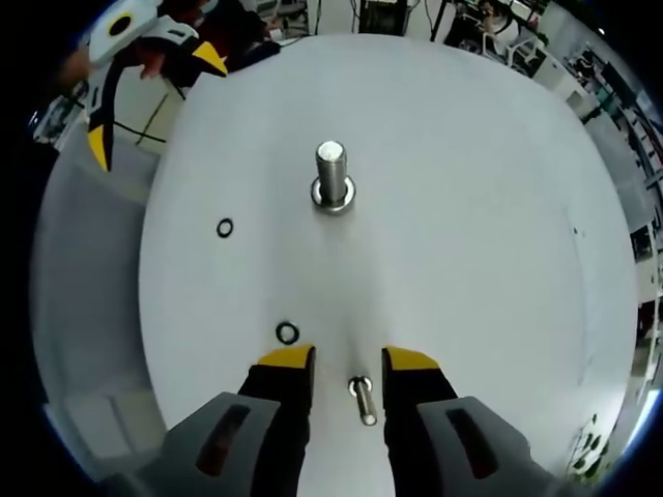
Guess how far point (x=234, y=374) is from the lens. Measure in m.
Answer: It's about 0.15 m away.
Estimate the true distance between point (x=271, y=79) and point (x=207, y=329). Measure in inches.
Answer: It's about 13 in.
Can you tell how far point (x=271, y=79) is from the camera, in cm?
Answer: Maybe 24 cm.
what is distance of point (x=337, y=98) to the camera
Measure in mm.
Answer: Looks like 222 mm.
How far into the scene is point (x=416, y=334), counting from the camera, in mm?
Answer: Around 162 mm.
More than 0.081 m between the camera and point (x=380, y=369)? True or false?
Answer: true
